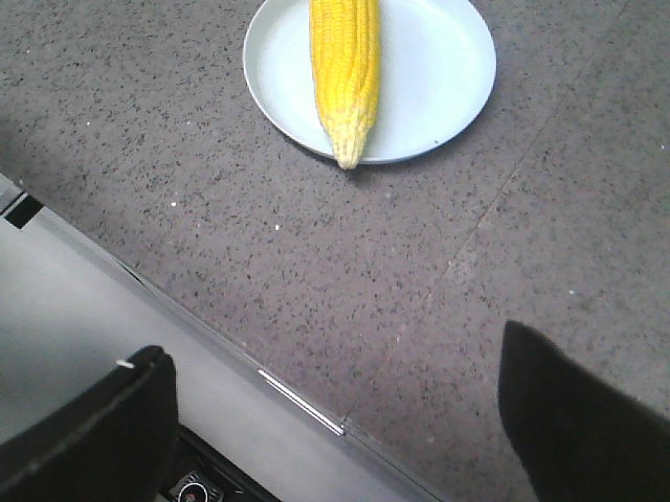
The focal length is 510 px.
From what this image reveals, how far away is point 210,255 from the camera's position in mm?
339

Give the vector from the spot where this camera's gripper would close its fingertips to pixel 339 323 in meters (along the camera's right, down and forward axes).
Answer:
(0.002, 0.021, 0.206)

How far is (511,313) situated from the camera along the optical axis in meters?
0.326

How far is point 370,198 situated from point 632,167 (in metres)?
0.188

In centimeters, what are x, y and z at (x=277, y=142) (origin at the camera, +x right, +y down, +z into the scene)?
(-3.9, -7.0, 37.4)

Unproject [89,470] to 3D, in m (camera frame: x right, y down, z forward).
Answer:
(-0.036, 0.035, 0.078)

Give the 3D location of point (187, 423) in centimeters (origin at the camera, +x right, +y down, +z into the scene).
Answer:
(-30.9, 39.7, 111.6)

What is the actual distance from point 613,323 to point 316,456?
0.901m

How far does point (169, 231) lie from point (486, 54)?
26.1 cm

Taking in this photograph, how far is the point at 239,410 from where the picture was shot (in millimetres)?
1128

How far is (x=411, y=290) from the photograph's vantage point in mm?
331

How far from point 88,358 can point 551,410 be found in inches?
48.80

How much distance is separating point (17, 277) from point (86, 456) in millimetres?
1359

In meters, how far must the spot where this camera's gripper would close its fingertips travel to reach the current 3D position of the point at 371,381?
0.201

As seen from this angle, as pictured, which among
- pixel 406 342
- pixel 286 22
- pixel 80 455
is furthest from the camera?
pixel 286 22

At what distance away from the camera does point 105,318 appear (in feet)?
3.928

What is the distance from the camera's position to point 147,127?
0.378 m

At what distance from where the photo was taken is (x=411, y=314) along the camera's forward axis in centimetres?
32.5

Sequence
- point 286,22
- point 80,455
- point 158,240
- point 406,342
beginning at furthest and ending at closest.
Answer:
1. point 286,22
2. point 158,240
3. point 406,342
4. point 80,455

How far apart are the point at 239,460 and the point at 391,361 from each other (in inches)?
35.46

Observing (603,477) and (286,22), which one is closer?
(603,477)

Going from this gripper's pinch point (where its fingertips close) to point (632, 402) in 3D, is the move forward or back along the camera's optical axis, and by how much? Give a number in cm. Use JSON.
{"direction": "back", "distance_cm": 3.2}

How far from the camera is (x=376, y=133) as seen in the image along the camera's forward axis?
0.375 metres

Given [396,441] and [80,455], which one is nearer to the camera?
[80,455]

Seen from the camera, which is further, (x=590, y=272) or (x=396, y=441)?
(x=590, y=272)

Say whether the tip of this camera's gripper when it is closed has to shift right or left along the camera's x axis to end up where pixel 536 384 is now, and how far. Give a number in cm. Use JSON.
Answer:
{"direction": "right", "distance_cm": 3.6}

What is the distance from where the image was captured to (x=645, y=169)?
369 mm
